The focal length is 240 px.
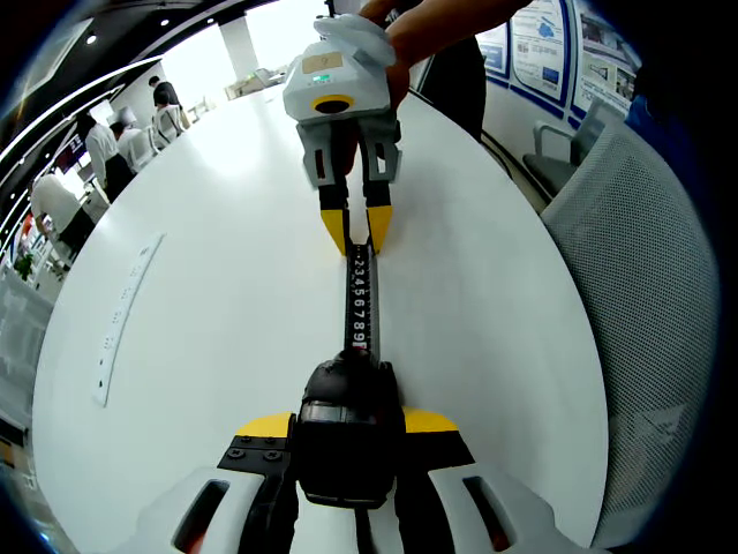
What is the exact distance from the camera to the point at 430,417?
0.304 feet

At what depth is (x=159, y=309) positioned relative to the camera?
0.235 meters

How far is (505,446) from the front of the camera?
128 mm

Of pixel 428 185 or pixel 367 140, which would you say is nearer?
pixel 367 140

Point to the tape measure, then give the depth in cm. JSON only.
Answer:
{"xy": [345, 443], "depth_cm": 7.6}

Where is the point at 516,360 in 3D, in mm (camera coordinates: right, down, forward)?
(131, 55, 160)

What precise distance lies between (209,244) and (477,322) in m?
0.324

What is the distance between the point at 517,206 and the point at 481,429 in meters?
0.269

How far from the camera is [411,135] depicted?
1.252 ft

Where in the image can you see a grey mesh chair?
(646, 287)

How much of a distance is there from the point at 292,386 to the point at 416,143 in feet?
1.343

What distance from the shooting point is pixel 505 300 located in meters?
0.189

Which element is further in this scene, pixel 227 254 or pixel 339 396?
pixel 227 254

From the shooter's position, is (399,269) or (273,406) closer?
(273,406)

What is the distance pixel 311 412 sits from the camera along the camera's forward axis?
0.085 metres

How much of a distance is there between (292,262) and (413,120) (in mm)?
442

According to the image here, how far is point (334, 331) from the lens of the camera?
195 millimetres

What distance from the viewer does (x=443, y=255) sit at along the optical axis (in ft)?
0.728

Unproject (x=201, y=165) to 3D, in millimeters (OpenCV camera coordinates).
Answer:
(-385, -320, 467)
